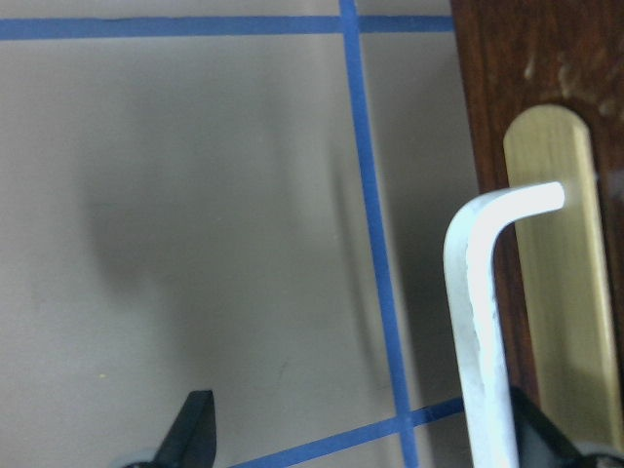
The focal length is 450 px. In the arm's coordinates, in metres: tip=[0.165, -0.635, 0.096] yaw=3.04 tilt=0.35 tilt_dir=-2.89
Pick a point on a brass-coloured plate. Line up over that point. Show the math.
Brass-coloured plate: pixel (560, 292)
Spot straight below the gripper: (281, 340)
Gap right in the image ≈ 0.054 m
Gap up in the image ≈ 0.038 m
Image right, in the arm's axes = (cos(yaw), sin(yaw)) = (cos(3.04), sin(3.04)) = (-0.995, 0.101)
Image up, in the arm's axes = (-sin(yaw), cos(yaw)) = (-0.101, -0.995)
Move = gap right * image right + gap up * image up = 0.054 * (-0.995, 0.101) + 0.038 * (-0.101, -0.995) = (-0.058, -0.032) m
Target = tip + move = (0.165, -0.635) + (-0.058, -0.032) = (0.107, -0.667) m
Length of the move = sqrt((-0.058)^2 + (-0.032)^2) = 0.066 m
Lined up before moving (within 0.02 m)? 0.066 >= 0.02, so no
